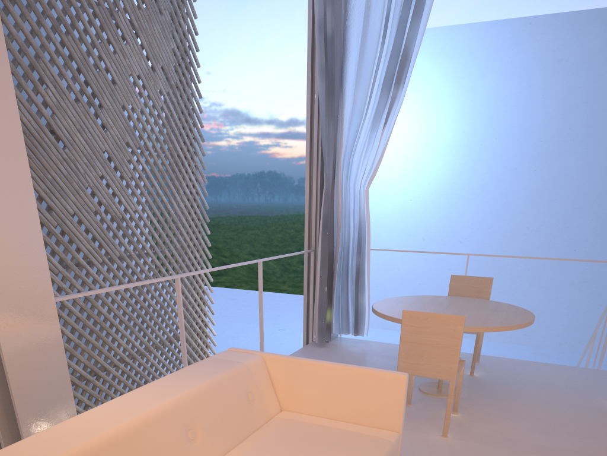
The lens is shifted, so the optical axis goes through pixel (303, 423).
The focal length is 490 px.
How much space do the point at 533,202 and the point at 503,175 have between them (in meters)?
0.61

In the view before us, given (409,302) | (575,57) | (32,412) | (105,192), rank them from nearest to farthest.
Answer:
(32,412)
(409,302)
(105,192)
(575,57)

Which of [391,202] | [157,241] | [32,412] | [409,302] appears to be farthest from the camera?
[391,202]

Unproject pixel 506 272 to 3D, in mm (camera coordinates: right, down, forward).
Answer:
(3249, -2432, 7805)

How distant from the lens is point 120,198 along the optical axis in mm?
3523

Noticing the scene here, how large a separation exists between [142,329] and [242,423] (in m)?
3.16

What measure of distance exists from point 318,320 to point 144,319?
2011 mm

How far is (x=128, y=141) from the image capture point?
3530 millimetres

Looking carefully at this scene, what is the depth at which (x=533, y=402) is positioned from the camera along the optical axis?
194cm

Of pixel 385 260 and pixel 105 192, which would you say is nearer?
pixel 105 192

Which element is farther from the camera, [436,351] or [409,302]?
[409,302]

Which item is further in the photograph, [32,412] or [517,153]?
[517,153]

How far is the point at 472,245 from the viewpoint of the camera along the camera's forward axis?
7861 mm

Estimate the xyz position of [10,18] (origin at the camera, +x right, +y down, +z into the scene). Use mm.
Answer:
(-2225, -3074, 3702)

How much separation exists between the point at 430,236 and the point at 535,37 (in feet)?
9.11

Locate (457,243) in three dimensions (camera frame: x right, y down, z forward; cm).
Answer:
(251, -295, 794)

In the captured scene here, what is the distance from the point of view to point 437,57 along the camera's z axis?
714 centimetres

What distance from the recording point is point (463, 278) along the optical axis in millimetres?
2310

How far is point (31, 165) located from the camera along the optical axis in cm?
279

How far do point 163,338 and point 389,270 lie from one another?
5440 millimetres

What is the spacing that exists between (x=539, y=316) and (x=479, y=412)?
6.98 metres

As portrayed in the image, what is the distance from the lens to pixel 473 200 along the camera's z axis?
762cm

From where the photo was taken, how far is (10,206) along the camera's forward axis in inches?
38.2
